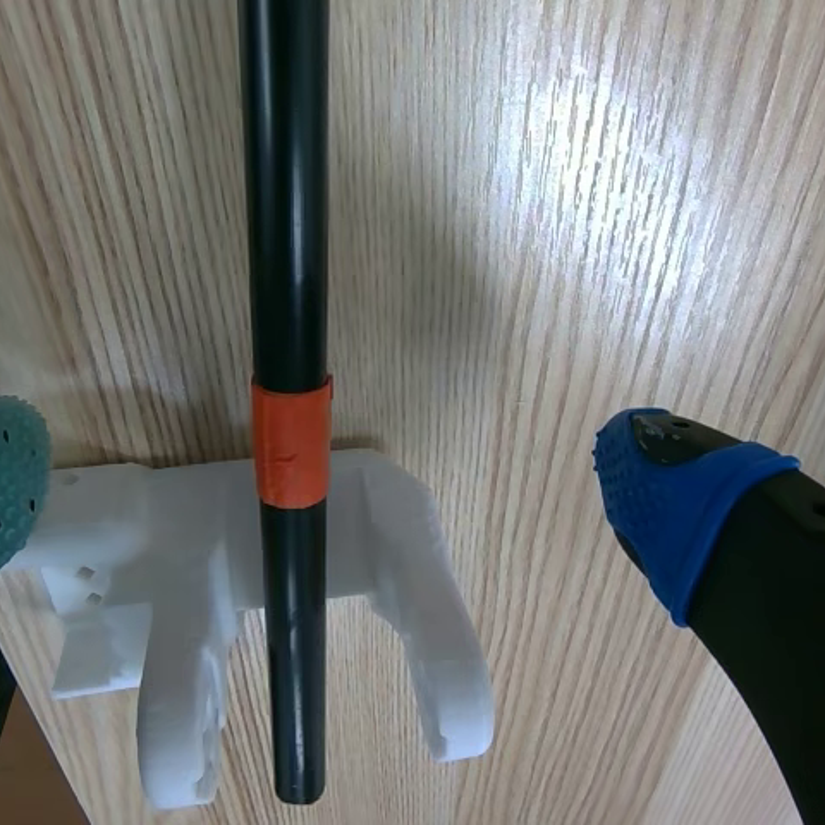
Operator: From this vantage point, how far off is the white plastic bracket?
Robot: It's 12.3 cm away.
